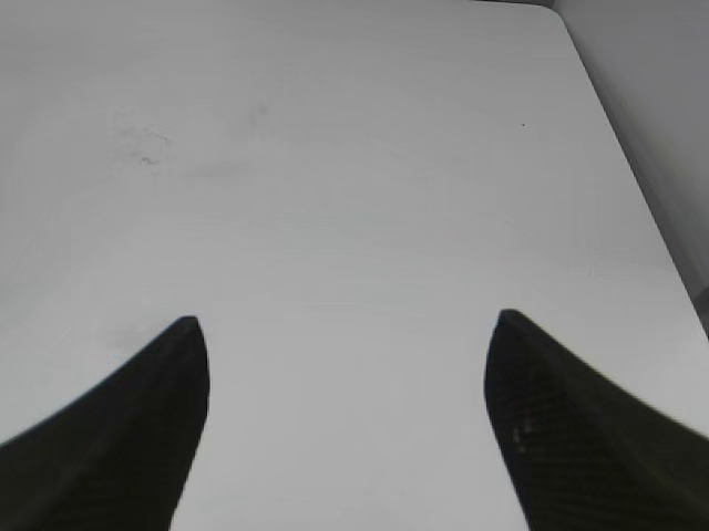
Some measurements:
Comparing how far the surface at 591,172 and the surface at 164,294 are from the camera, the farther is the surface at 591,172.
Along the camera's viewing axis, the surface at 663,272 is 401 mm out.
The z-distance from the camera to the surface at 358,99 is 494 mm.
The actual distance between the surface at 422,224 and the surface at 414,383 is close to 128 mm.
Along the camera's viewing axis, the surface at 414,383 is 334 mm out.
The distance from the camera to the surface at 422,224 is 411 mm.
In this image, the depth of the surface at 629,444 is roughly 72 mm.
